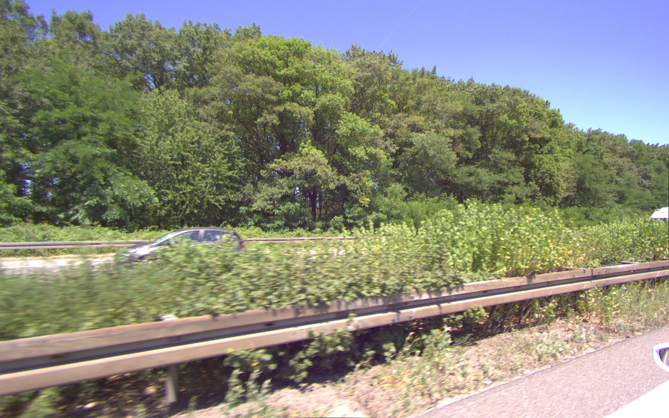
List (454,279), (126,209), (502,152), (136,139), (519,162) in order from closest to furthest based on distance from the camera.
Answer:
(454,279) < (126,209) < (136,139) < (502,152) < (519,162)

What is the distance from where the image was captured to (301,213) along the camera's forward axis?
30.0 meters

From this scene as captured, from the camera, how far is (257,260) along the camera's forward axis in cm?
326

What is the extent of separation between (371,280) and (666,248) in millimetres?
8519

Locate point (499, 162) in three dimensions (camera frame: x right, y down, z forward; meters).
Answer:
(22.82, -6.56, 48.18)

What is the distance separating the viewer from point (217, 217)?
3065 cm

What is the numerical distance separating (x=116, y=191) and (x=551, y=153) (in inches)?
2227

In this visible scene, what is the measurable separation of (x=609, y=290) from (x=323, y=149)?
1170 inches

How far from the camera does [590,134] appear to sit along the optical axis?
227 ft

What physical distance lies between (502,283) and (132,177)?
26.7 meters

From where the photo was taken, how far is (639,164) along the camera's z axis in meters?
78.1

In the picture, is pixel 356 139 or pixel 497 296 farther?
pixel 356 139

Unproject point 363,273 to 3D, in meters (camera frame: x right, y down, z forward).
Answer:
(0.25, 0.57, 3.28)

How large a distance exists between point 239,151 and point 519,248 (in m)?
28.3

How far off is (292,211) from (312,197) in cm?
739

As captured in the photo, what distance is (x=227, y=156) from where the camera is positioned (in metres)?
29.0

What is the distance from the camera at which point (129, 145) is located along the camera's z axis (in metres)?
29.5

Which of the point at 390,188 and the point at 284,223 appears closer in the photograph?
the point at 284,223

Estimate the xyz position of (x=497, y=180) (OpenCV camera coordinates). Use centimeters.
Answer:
(2386, -447, 5115)

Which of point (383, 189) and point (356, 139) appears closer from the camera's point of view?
point (356, 139)

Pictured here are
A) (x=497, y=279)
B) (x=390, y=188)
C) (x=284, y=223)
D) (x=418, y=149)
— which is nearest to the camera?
(x=497, y=279)

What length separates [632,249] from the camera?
737 centimetres

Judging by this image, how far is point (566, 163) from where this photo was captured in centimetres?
5723
